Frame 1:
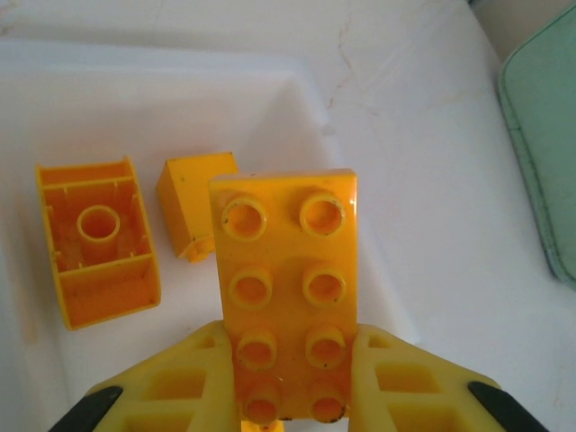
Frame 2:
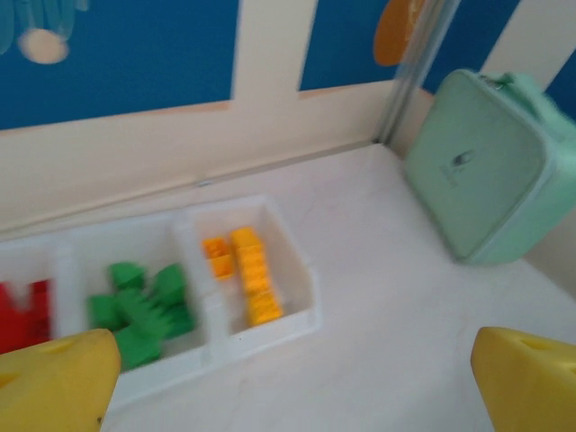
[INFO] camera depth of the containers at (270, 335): 0.371m
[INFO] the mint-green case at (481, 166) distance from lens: 0.508m
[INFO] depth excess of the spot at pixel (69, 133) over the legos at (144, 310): 0.070m
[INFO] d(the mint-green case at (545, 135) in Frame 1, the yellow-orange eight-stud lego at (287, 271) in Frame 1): 0.356m
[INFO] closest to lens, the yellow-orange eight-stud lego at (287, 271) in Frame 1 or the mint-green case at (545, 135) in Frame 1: the yellow-orange eight-stud lego
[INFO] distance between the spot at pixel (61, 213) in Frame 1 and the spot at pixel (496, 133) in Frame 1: 0.384m
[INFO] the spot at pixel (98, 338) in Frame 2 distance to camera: 0.087m
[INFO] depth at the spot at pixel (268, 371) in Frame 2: 0.385m
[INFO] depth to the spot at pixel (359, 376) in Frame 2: 0.402m
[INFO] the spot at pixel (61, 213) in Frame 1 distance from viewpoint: 0.132m
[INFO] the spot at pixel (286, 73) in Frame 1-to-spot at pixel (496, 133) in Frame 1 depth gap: 0.162m
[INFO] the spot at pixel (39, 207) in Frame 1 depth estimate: 0.153m
